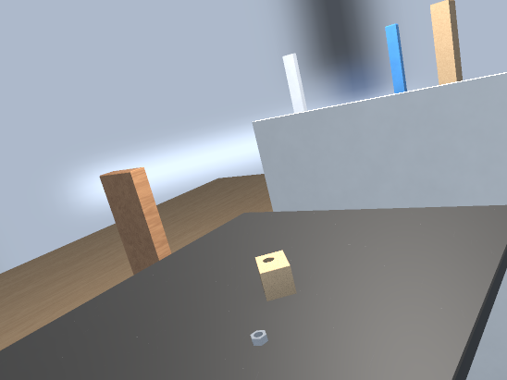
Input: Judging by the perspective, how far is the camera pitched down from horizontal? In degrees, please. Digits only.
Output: 12
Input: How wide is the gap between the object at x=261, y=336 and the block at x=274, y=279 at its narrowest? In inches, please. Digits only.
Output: 3.8
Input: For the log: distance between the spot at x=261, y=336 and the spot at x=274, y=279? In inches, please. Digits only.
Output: 4.6
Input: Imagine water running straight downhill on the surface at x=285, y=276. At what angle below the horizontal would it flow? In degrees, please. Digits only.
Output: 90
